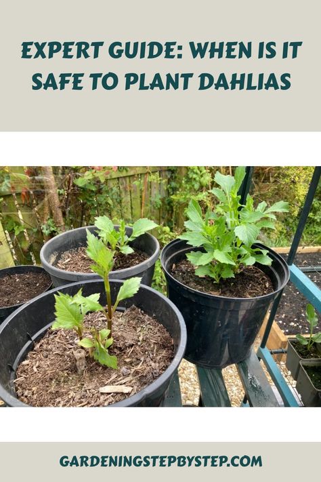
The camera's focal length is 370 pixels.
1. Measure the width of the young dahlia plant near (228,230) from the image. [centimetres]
21.0 centimetres
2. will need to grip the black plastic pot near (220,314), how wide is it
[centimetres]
25.8 centimetres
